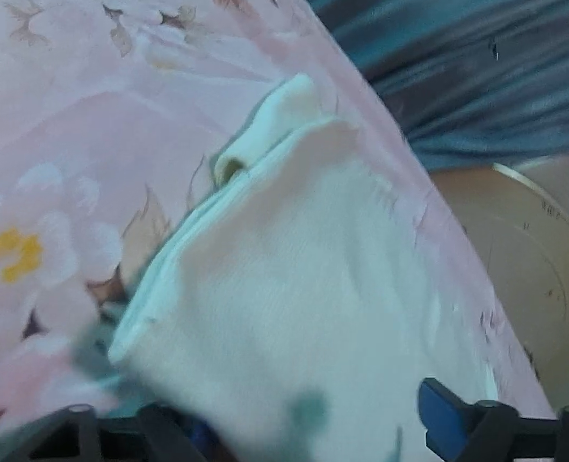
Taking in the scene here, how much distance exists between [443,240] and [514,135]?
1257 mm

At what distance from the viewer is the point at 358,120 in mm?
388

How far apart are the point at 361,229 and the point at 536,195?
1.649 metres

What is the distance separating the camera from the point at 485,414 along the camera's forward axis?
88 millimetres

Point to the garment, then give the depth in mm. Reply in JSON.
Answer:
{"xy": [299, 276], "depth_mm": 194}

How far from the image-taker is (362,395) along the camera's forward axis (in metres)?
0.194

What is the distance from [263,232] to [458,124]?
1543 mm

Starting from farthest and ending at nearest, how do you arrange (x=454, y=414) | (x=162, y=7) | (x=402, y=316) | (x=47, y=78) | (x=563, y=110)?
(x=563, y=110) → (x=402, y=316) → (x=162, y=7) → (x=47, y=78) → (x=454, y=414)

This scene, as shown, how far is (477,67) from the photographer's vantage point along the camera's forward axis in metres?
1.331

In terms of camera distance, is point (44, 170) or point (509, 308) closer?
point (44, 170)

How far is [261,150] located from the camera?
0.216 metres

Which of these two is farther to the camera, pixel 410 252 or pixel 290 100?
pixel 410 252

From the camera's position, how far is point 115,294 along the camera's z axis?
0.390ft

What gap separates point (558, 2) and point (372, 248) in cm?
150.5

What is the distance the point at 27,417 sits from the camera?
0.258 ft

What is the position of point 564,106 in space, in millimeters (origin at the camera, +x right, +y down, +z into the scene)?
(1102, -557, 1277)

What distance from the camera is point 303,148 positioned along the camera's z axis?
23.6 centimetres

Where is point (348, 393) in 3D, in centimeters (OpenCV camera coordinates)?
(3.1, 8.1, 18.6)
